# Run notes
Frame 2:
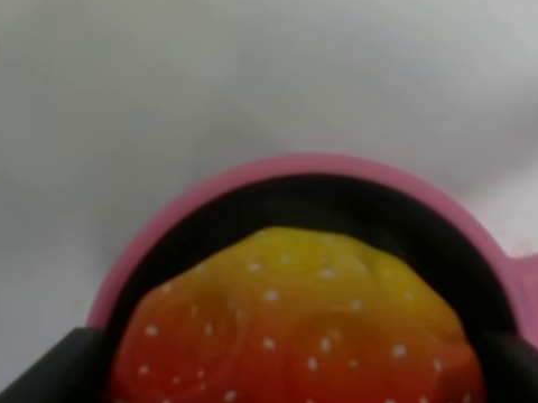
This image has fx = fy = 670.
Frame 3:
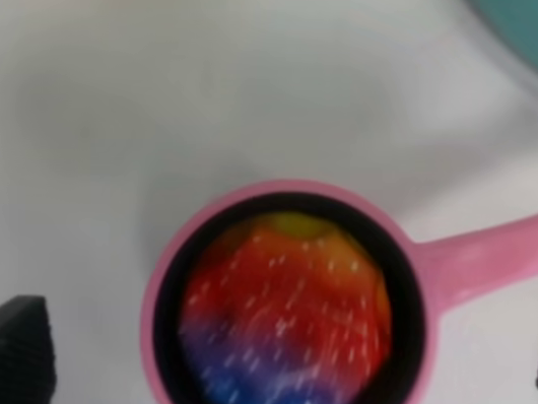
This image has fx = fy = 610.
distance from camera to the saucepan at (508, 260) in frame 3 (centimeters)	17.0
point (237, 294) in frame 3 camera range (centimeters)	16.7
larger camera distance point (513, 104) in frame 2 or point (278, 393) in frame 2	point (513, 104) in frame 2
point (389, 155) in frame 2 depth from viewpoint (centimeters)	16.6
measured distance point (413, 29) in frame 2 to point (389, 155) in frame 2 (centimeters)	3.1
